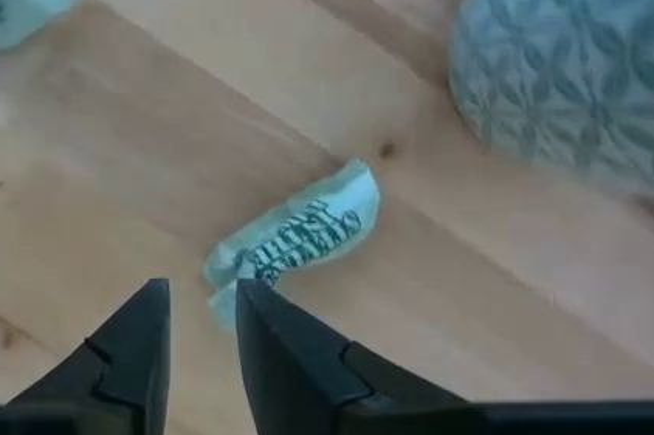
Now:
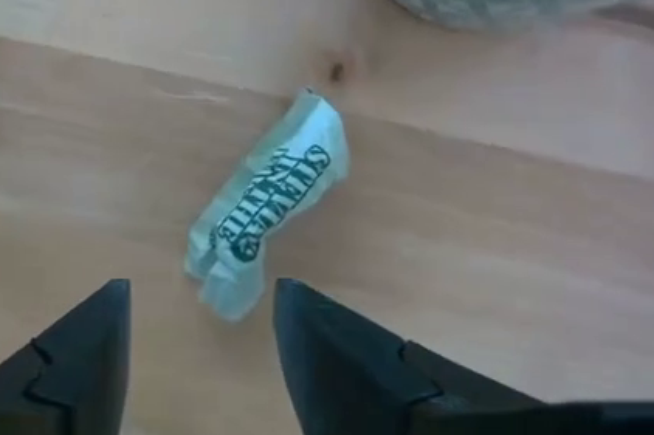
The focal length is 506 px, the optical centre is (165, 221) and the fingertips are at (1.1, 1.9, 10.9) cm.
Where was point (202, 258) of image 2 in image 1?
[223, 270]
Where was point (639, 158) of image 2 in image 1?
[600, 310]
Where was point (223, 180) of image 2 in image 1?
[263, 210]
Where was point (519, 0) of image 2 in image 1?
[562, 163]
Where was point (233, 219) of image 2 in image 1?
[264, 249]
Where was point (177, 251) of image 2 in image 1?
[199, 254]
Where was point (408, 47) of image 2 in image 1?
[453, 150]
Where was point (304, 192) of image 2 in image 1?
[330, 249]
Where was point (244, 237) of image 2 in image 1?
[270, 269]
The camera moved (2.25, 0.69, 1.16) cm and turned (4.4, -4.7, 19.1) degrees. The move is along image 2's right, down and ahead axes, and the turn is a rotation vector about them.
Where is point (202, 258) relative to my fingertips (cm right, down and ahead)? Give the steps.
Same point in image 1: (223, 270)
Lens distortion: small
Without the rotation = (223, 270) rotated by (-4.4, 4.7, -19.1) degrees = (285, 281)
Shift in x = 285 − 202 = 83 px
Pixels from centre = 285 − 165 = 120 px
Depth = (focal length × move right − pixels from centre × move ahead) / shift = (506 × 2.25 − 120 × 1.16) / 83 = (1138.5 − 139.2) / 83 = 999.3 / 83 = 12.0 cm
Right of the camera = (x − centre x) × depth / focal length = (202 − 165) × 12.0 / 506 = 0.9 cm
Down from the camera = (y − centre y) × depth / focal length = (258 − 221) × 12.0 / 506 = 0.9 cm
From the fingertips = (right, down, depth) − fingertips = (0.9, 0.9, 12.0) − (1.1, 1.9, 10.9) = (-0.2, -1.0, 1.1) cm
Between the fingers? maybe
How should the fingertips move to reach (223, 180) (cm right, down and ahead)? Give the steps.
Same point in image 1: (263, 210)
Lens distortion: small
Without the rotation = (263, 210) rotated by (-4.4, 4.7, -19.1) degrees = (303, 209)
Shift in x = 303 − 223 = 80 px
Pixels from centre = 303 − 165 = 138 px
Depth = (focal length × move right − pixels from centre × move ahead) / shift = (506 × 2.25 − 138 × 1.16) / 80 = (1138.5 − 160.08) / 80 = 978.42 / 80 = 12.2 cm
Right of the camera = (x − centre x) × depth / focal length = (223 − 165) × 12.2 / 506 = 1.4 cm
Down from the camera = (y − centre y) × depth / focal length = (180 − 221) × 12.2 / 506 = -1.0 cm
From the fingertips = (right, down, depth) − fingertips = (1.4, -1.0, 12.2) − (1.1, 1.9, 10.9) = (0.3, -2.9, 1.3) cm
Between the fingers? no
